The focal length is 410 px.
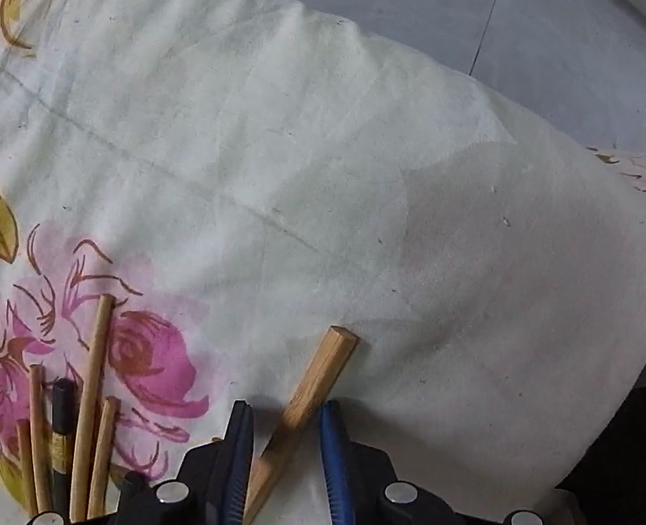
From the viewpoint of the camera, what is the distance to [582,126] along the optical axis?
1.355 feet

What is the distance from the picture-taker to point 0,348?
12.3 centimetres

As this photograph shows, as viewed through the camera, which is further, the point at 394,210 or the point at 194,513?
the point at 394,210

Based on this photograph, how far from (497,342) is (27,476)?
194mm

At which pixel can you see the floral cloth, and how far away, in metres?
(228, 173), 0.112 metres

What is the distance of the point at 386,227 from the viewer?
0.366 feet

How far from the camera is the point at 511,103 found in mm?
112

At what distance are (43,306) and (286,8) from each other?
128 mm

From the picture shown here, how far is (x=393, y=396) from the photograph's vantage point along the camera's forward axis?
11.8cm

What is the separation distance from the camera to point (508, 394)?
0.115 meters

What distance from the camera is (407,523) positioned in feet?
0.201

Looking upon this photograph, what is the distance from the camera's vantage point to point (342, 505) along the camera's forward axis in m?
0.069

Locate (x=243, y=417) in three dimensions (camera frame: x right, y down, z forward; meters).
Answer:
(-0.021, 0.042, 0.105)

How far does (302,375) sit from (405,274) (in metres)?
0.042

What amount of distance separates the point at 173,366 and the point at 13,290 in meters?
0.072

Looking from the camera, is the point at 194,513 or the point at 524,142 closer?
the point at 194,513

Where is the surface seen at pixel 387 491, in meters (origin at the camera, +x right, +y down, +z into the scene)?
(0.013, 0.043, 0.070)
